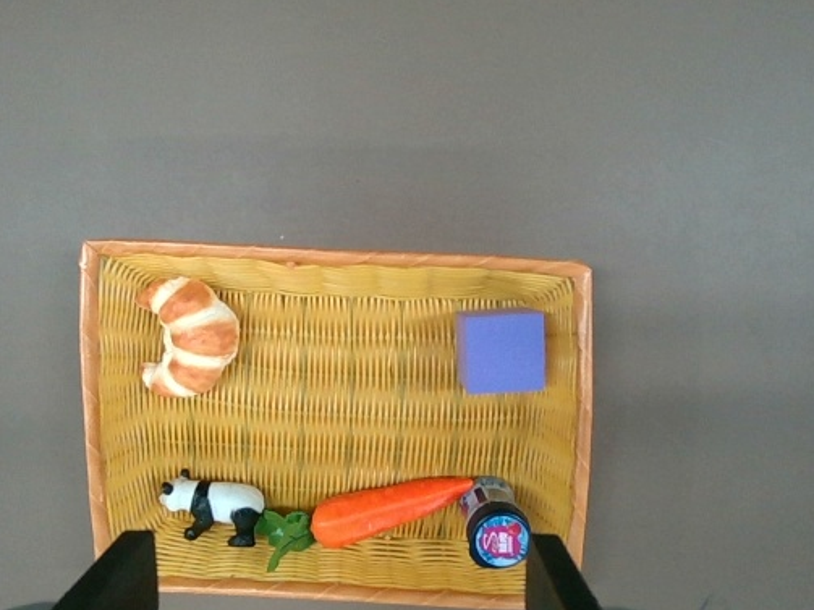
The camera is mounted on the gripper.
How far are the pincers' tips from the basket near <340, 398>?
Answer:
0.384 metres in a straight line.
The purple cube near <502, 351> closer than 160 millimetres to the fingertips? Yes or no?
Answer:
No.
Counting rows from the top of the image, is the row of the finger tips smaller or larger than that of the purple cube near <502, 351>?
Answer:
The row number is larger for the finger tips.
